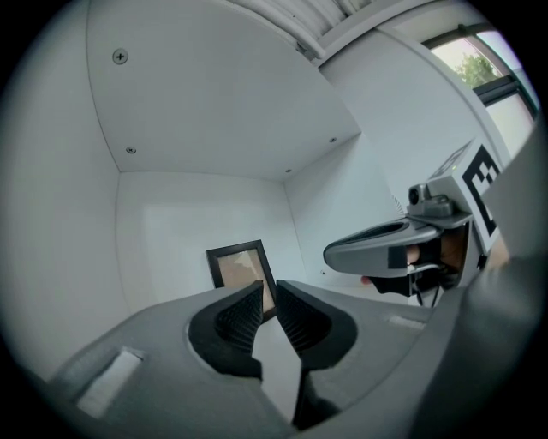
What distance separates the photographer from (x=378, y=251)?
0.083m

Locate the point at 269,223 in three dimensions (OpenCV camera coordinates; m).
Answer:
(-0.010, 0.013, 0.308)

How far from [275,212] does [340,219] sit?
157mm

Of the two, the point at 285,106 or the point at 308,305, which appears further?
the point at 285,106

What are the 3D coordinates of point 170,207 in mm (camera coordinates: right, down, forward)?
(-177, -17, 189)

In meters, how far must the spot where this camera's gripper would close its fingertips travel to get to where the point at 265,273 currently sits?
0.151

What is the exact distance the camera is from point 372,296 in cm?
20.2

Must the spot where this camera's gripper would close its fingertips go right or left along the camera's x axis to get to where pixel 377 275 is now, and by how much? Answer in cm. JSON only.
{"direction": "right", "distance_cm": 7.7}

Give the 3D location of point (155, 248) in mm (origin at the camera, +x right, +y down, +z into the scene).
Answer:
(-187, 49, 160)

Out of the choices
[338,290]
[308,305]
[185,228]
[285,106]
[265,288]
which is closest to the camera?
[308,305]

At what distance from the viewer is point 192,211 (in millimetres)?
211

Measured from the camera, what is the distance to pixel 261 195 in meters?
0.315

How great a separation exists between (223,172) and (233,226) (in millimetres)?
117

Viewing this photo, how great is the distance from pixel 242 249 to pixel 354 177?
0.264 metres

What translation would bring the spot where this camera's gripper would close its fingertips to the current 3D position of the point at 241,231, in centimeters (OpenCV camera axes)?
(-7.3, -2.6, 15.1)

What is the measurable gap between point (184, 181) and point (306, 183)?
27.6 centimetres

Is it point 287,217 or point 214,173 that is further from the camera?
point 287,217

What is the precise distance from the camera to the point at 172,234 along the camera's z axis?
0.182 metres

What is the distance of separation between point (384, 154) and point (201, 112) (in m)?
0.872

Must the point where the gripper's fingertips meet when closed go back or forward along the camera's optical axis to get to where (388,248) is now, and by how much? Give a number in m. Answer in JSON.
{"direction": "back", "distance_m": 0.032}

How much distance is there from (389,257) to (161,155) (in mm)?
303

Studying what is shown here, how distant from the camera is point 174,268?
0.170 meters

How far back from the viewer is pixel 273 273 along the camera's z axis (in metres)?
0.278

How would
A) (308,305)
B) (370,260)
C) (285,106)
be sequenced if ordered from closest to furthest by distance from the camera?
1. (308,305)
2. (370,260)
3. (285,106)

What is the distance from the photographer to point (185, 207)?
0.205 meters

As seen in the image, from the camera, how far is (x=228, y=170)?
0.252m

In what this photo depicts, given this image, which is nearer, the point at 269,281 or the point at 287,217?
the point at 269,281
